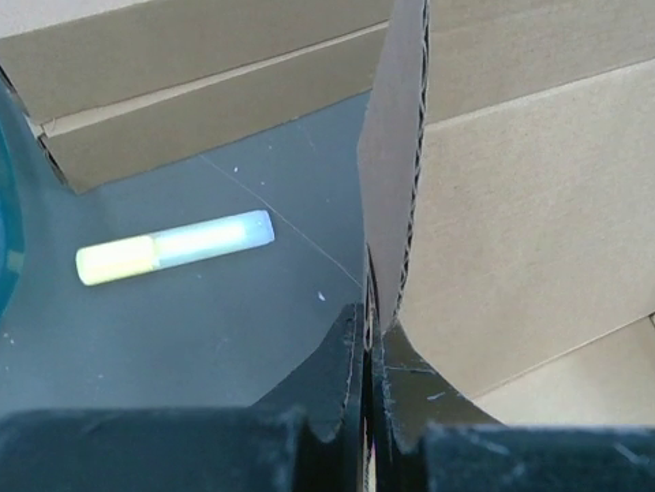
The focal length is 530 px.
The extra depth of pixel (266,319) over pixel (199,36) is 4.5 centimetres.
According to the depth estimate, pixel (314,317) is 34.5 centimetres from the camera.
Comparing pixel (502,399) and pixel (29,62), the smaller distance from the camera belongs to pixel (29,62).
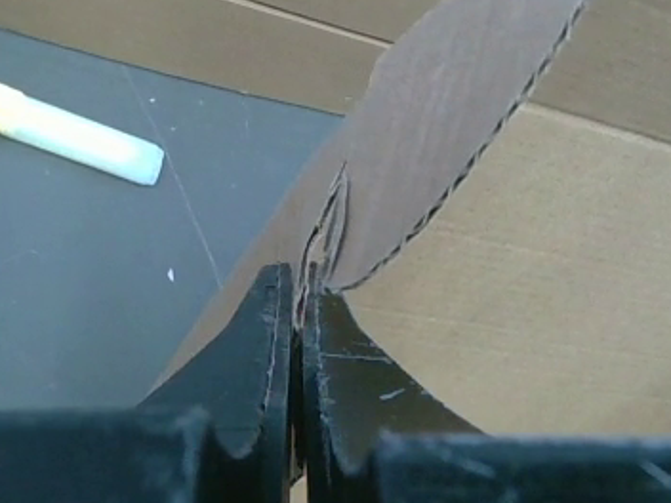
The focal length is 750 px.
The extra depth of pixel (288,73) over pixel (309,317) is 32.0 centimetres.
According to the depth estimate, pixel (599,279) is 23.3 centimetres from the camera.
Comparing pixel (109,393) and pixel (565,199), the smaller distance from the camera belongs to pixel (565,199).
